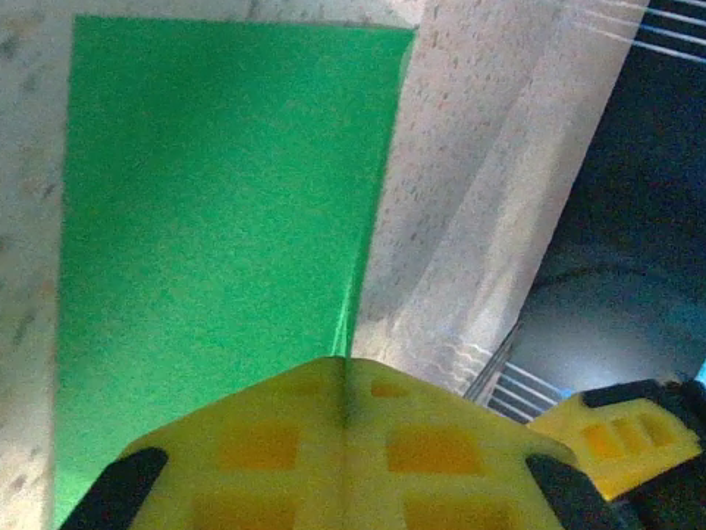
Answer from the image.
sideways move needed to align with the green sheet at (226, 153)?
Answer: 20 millimeters to the left
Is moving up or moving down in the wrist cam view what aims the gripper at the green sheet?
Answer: Up
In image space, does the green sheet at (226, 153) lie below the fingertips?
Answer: No
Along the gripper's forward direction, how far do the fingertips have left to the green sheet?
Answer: 21 millimeters
